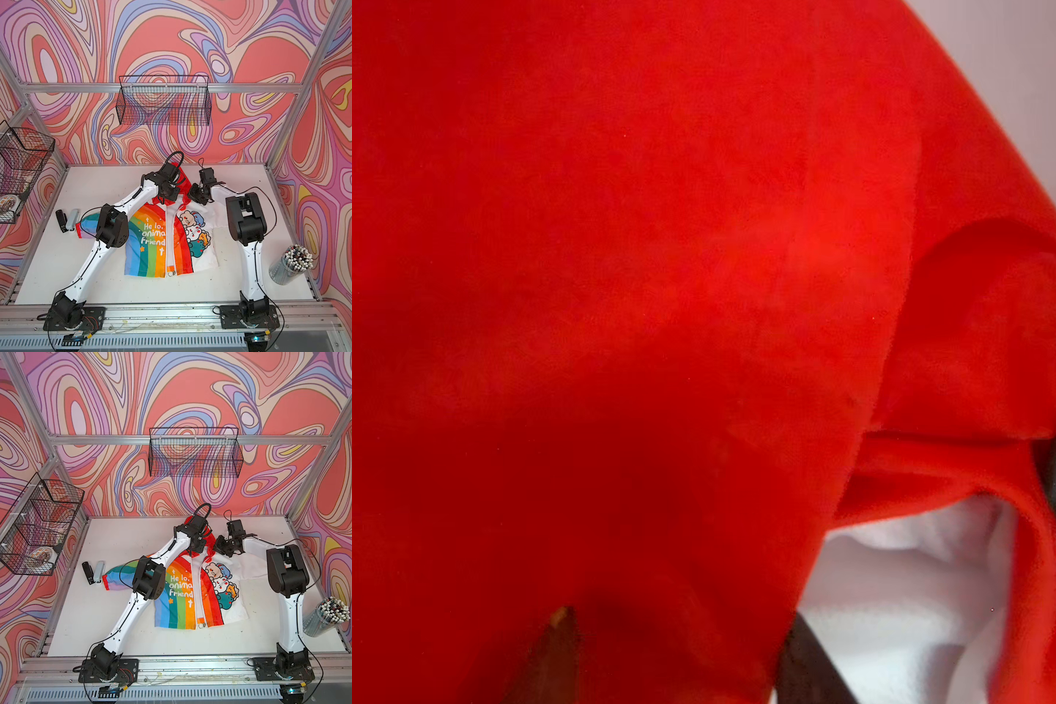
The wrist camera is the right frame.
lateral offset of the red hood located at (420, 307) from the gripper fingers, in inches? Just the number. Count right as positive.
-2
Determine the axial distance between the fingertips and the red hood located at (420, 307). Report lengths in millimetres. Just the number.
27
